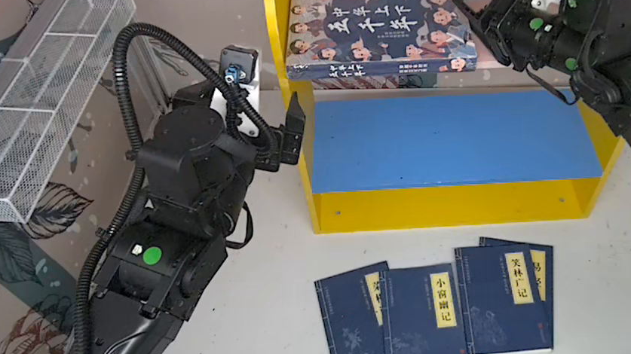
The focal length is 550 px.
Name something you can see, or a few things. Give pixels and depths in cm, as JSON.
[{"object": "white wire mesh basket", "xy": [7, 167], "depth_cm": 71.5}]
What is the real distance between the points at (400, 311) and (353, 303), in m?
0.08
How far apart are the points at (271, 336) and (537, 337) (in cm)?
42.2
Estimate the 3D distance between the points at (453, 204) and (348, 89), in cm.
39.5
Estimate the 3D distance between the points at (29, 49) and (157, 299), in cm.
56.2
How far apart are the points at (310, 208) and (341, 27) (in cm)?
36.5
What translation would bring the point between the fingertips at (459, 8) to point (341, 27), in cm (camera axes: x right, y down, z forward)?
-15.2, 2.5, -0.4
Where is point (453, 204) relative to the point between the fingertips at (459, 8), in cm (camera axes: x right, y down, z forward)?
2.6, 29.1, 31.5
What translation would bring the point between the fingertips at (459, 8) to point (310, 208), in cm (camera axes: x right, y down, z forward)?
-23.0, 28.8, 23.7
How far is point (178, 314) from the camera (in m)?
0.46
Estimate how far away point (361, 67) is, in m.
0.67
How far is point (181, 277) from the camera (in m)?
0.44
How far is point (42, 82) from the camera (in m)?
0.82
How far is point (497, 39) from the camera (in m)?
0.63
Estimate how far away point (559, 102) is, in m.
0.63
